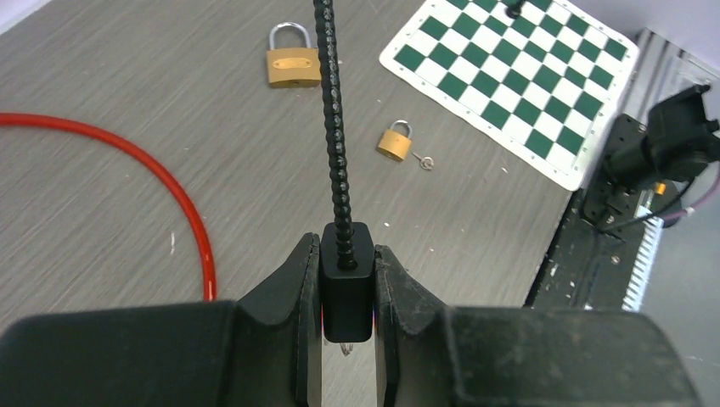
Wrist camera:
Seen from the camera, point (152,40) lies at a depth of 47.1 centimeters.
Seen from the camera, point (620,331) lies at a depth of 3.4 centimeters.
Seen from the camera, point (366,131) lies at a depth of 48.3 centimeters.
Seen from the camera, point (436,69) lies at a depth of 53.5 centimeters.
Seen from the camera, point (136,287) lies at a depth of 37.8 centimeters.
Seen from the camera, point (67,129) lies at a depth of 41.1 centimeters.
